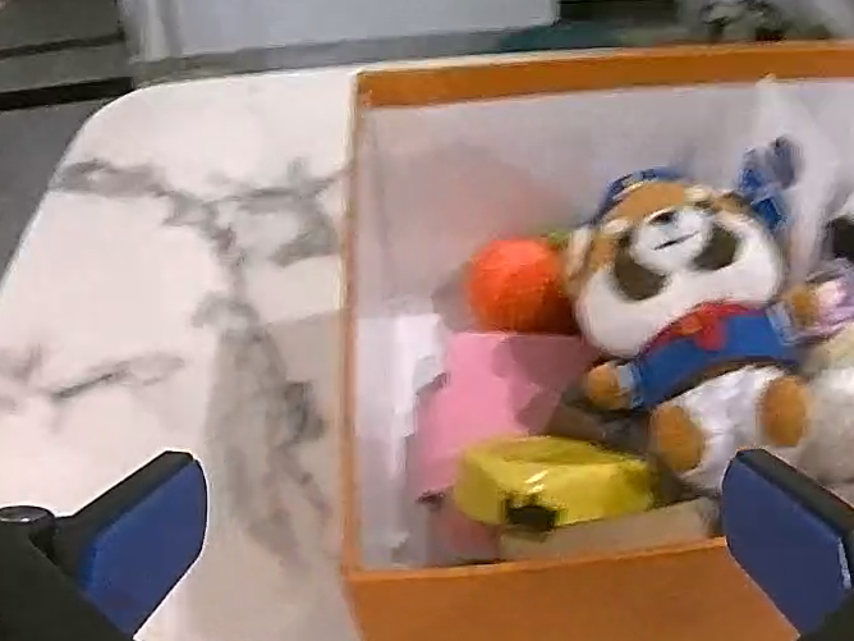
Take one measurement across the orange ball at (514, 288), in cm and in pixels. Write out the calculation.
Real span ≈ 3.8 cm
Edge pixels: (506, 238), (522, 332)
Span in pixels = √((522 − 506)² + (332 − 238)²) = 95 px
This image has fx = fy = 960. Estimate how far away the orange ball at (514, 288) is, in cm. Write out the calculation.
Depth = focal length × real span / span in pixels = 960 × 3.8 / 95 = 38.4 cm
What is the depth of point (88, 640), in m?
0.073
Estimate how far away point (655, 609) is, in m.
0.200
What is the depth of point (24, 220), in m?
1.713
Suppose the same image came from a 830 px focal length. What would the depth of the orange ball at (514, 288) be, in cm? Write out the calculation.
Depth = focal length × real span / span in pixels = 830 × 3.8 / 95 = 33.2 cm
